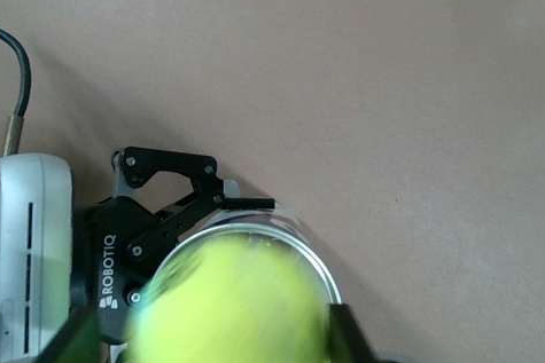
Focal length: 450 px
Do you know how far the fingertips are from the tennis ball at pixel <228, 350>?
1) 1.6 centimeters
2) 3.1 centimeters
1)

